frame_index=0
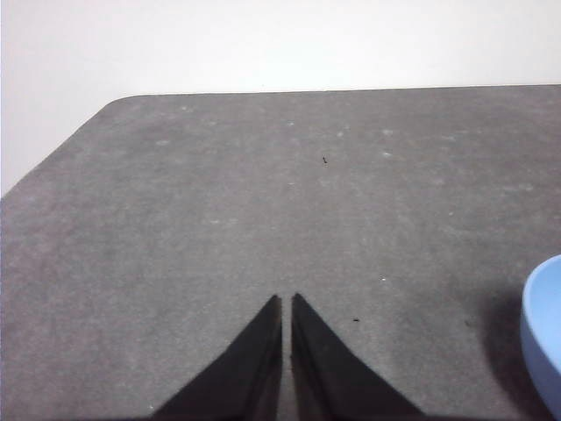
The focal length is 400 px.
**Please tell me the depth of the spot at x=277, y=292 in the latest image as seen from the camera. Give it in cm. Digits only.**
29.2

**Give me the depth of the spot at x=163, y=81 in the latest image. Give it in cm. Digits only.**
68.4

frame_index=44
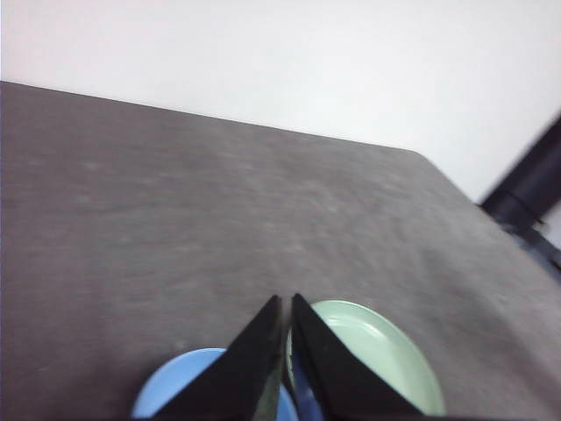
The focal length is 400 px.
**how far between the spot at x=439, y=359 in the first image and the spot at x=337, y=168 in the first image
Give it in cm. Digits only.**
25.7

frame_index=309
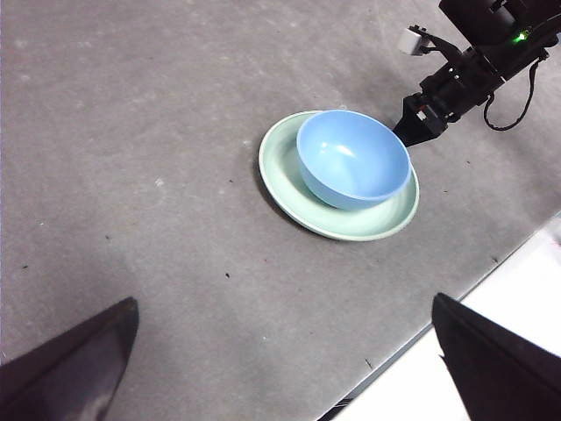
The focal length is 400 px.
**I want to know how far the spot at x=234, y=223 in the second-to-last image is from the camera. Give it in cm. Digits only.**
59.3

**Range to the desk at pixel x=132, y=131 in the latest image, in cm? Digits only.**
48.0

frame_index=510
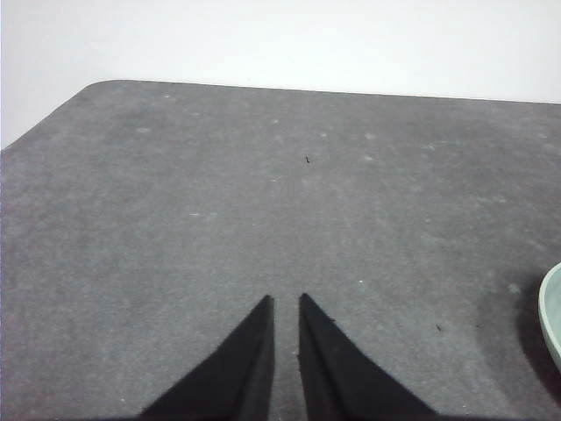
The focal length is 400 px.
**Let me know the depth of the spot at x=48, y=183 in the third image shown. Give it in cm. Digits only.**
41.7

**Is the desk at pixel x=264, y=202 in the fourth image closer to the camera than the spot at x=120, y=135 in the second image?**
Yes

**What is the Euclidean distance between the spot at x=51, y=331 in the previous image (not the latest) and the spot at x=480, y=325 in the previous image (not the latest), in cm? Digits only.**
34.9

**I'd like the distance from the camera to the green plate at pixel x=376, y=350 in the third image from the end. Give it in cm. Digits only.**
51.6

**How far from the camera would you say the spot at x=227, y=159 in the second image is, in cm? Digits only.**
72.5

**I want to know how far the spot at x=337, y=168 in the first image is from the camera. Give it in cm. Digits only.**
45.6

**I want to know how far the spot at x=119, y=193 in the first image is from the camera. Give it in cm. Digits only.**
41.9

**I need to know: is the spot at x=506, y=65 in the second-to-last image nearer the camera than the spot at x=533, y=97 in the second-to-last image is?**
Yes

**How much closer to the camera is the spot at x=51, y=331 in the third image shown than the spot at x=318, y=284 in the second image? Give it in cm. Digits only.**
23.9

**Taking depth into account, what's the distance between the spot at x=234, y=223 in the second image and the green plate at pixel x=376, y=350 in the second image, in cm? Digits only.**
26.4

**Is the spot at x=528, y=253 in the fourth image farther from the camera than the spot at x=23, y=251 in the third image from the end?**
No

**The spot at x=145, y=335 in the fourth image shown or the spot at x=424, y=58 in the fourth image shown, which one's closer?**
spot at x=145, y=335 in the fourth image shown

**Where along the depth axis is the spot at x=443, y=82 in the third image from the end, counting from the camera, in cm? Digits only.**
104.1

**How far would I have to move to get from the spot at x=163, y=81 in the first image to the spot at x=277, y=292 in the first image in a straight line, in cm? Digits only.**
52.3

